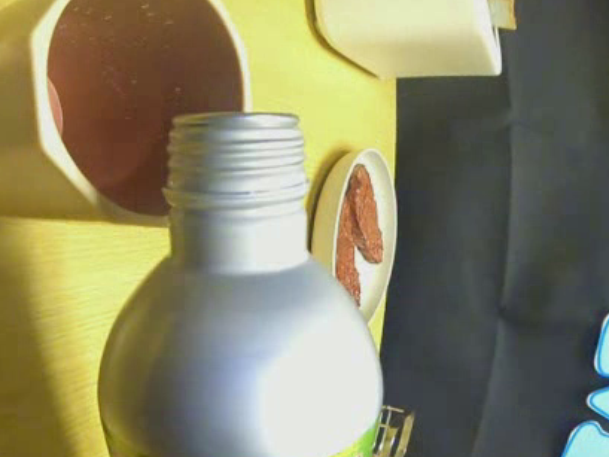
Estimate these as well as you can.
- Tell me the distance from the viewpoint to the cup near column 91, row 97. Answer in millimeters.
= 170
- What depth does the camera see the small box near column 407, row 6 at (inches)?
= 14.7
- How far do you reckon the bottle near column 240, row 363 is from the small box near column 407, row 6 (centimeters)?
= 39.9
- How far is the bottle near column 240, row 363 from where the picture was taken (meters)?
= 0.079
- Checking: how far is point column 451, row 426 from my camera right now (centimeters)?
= 67.2
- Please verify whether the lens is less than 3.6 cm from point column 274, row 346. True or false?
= false
